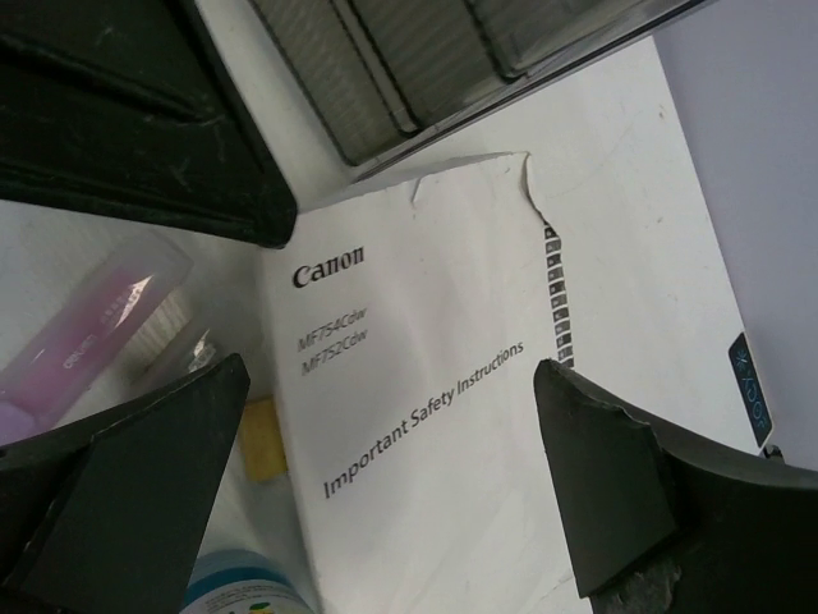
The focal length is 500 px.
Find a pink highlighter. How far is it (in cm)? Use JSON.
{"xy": [90, 333], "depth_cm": 17.6}
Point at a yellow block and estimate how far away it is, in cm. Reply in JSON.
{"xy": [261, 434], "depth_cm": 20.8}
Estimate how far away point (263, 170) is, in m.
0.117
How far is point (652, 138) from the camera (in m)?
0.377
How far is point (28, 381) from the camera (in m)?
0.166
